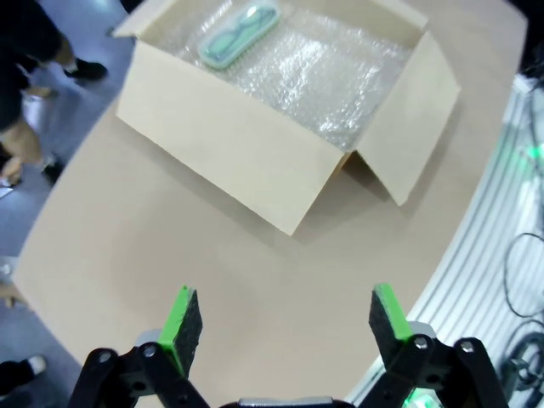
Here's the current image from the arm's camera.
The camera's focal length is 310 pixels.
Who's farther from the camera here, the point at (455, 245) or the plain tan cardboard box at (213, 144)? the point at (455, 245)
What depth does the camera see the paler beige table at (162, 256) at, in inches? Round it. approx. 17 in
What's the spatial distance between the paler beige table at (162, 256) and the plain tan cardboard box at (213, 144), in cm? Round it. approx. 18 cm
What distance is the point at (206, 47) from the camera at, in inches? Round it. approx. 18 in
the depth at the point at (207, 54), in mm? approx. 447 mm
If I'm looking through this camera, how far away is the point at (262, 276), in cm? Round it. approx. 42 cm
